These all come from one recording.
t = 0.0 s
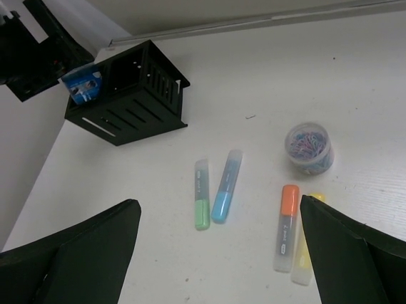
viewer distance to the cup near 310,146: 37.1 centimetres
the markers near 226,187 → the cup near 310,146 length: 14.6 centimetres
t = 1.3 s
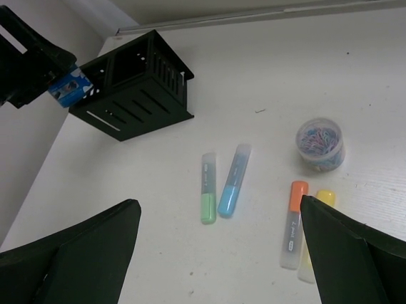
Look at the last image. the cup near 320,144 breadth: 5.5 centimetres
